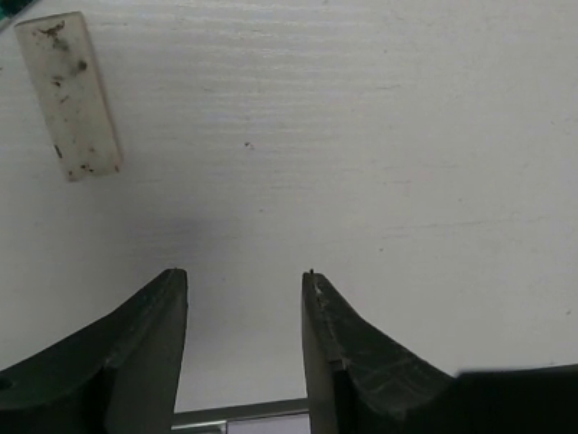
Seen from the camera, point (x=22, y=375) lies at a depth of 78 millimeters.
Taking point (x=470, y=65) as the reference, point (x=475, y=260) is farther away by 45 millimeters.
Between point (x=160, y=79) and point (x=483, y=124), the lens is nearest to point (x=160, y=79).
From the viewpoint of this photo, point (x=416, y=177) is 237 millimeters away.
